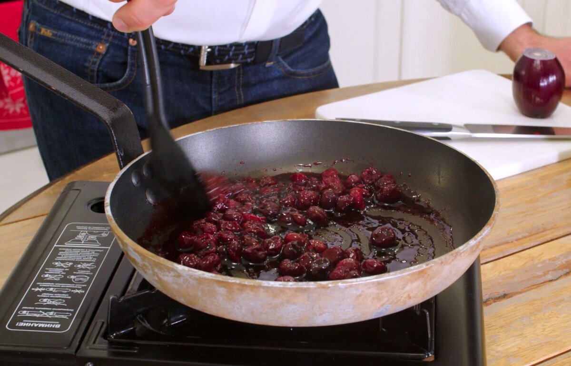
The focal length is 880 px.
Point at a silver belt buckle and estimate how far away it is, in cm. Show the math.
Location: (214, 66)
Edge pixels: (199, 57), (236, 66)
Size in pixels = √((236 - 199)² + (66 - 57)²) = 38 px
Real size ≈ 4.5 cm
Distance = focal length × real size / size in pixels = 880 × 4.5 / 38 = 104.2 cm
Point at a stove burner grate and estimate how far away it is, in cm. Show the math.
Location: (226, 333)
Edge pixels: (109, 317), (431, 340)
Size in pixels = √((431 - 109)² + (340 - 317)²) = 323 px
Real size ≈ 22.9 cm
Distance = focal length × real size / size in pixels = 880 × 22.9 / 323 = 62.4 cm
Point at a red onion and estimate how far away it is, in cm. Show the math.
Location: (537, 83)
Edge pixels: (536, 117), (538, 48)
Size in pixels = √((538 - 536)² + (117 - 48)²) = 69 px
Real size ≈ 7.7 cm
Distance = focal length × real size / size in pixels = 880 × 7.7 / 69 = 98.2 cm
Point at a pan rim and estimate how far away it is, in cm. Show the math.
Location: (306, 283)
Edge pixels: (112, 229), (495, 221)
Size in pixels = √((495 - 112)² + (229 - 221)²) = 383 px
Real size ≈ 24.6 cm
Distance = focal length × real size / size in pixels = 880 × 24.6 / 383 = 56.5 cm
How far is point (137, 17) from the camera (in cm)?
66.3
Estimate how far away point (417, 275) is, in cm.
56.1
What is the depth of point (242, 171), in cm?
80.6
